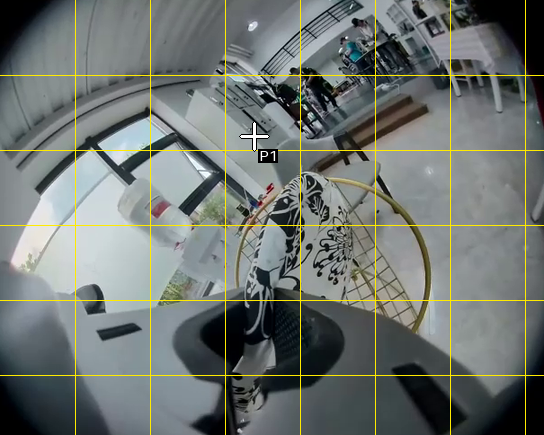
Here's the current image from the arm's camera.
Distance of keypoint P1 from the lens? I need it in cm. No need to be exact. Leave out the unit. 131
